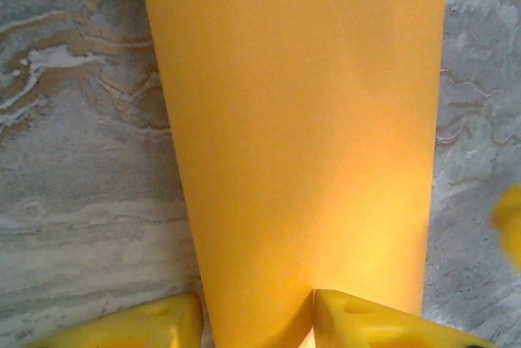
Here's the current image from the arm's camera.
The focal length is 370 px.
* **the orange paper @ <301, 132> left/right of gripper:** right
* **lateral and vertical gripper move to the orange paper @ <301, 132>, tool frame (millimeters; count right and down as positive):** 11, -42
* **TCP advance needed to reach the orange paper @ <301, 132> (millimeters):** 14
